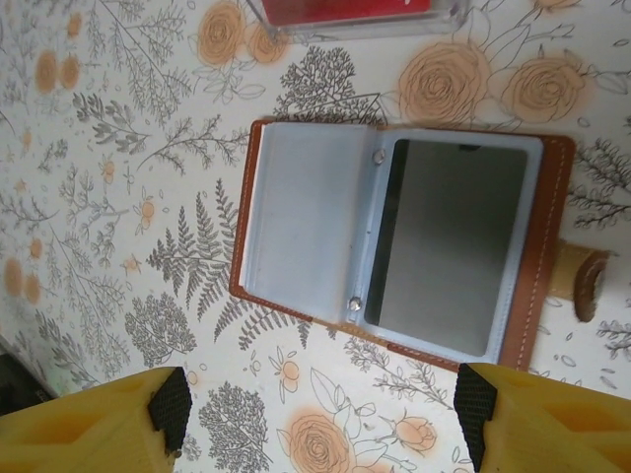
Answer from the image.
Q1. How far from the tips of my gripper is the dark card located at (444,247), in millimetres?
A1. 92

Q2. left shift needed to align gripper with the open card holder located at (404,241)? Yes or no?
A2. No.

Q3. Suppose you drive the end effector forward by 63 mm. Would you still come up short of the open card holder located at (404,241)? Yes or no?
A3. Yes.

